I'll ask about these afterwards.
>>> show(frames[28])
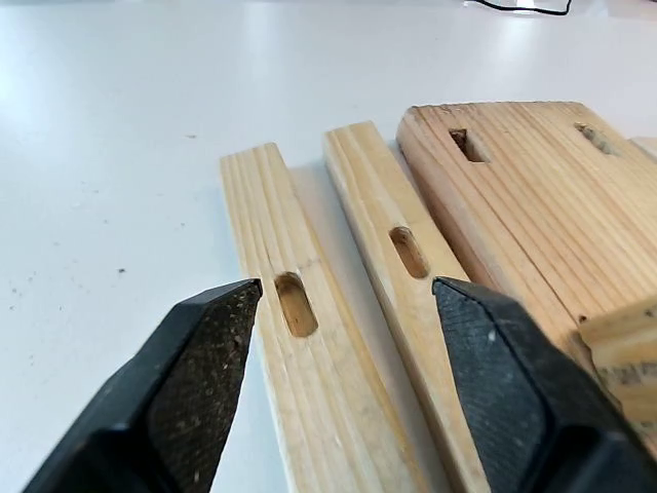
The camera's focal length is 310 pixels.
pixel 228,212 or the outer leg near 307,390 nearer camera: The outer leg near 307,390
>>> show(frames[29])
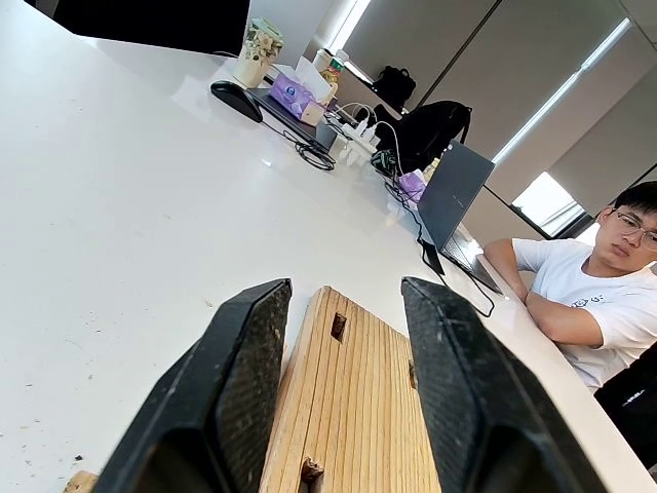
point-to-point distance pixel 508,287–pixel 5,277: 113.4 cm
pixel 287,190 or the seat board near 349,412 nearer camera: The seat board near 349,412
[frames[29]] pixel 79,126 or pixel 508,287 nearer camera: Pixel 79,126
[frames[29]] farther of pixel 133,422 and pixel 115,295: Pixel 115,295
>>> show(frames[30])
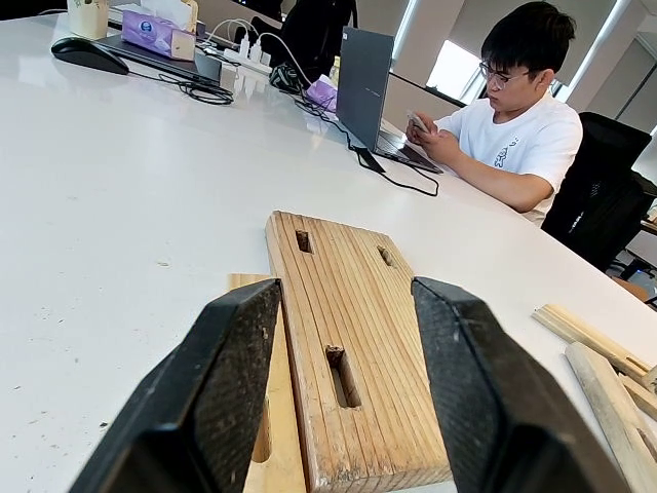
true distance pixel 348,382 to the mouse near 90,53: 66.0 cm
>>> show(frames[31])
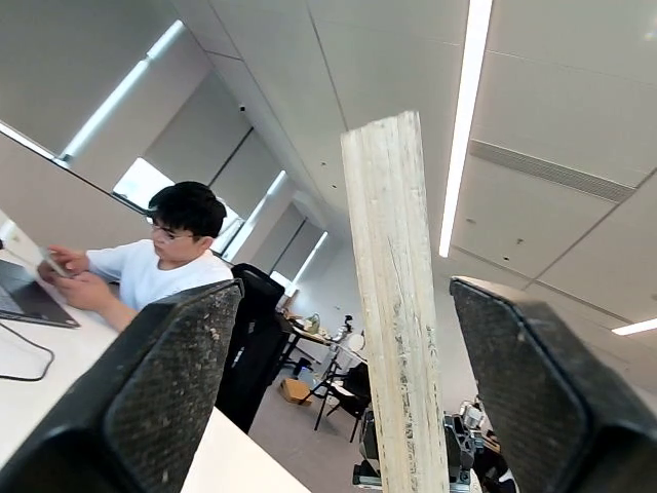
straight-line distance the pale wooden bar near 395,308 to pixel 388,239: 2.5 cm
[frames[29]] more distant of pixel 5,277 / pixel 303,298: Pixel 303,298
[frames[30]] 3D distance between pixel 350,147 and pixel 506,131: 58.9 cm
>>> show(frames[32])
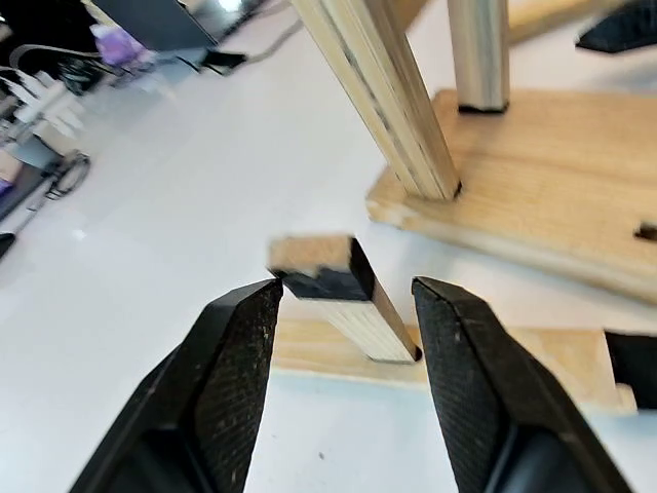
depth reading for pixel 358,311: 13.3 cm
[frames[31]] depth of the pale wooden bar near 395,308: 11.1 cm
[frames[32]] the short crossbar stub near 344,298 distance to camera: 12.4 cm
